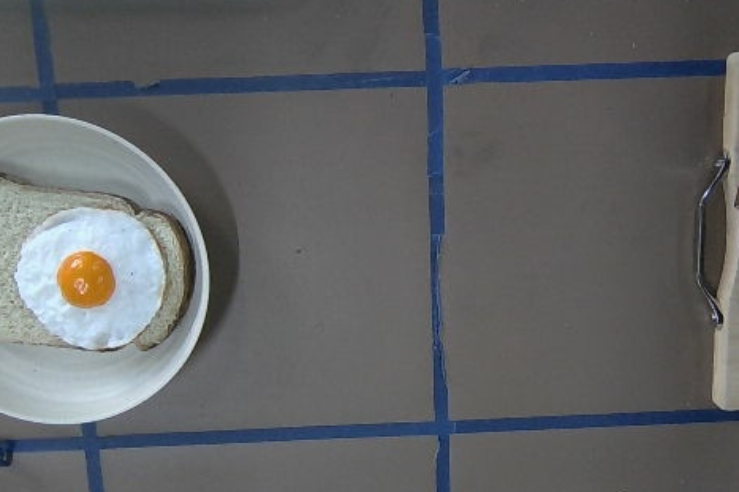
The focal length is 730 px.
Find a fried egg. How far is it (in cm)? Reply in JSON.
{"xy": [89, 277], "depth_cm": 45.8}
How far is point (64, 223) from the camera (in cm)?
45.9
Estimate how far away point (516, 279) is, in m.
0.50
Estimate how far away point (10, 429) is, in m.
0.51
